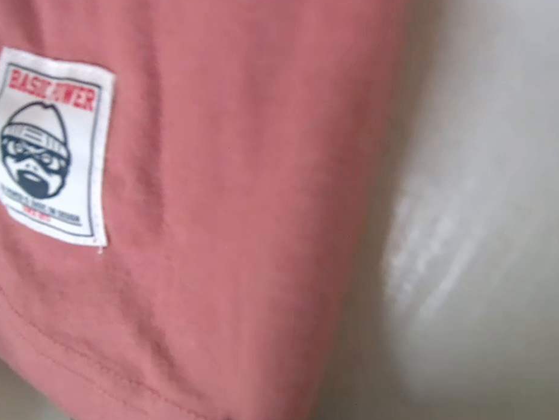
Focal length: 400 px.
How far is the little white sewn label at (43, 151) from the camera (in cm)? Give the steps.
Real span ≈ 4.0 cm
Edge pixels: (40, 232), (48, 59)
Apparent span = √((48 - 40)² + (232 - 59)²) = 173 px
Depth = focal length · real span / apparent span = 400 · 4.0 / 173 = 9.2 cm
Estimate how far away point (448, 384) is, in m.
0.07
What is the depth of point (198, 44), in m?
0.06
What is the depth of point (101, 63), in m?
0.08
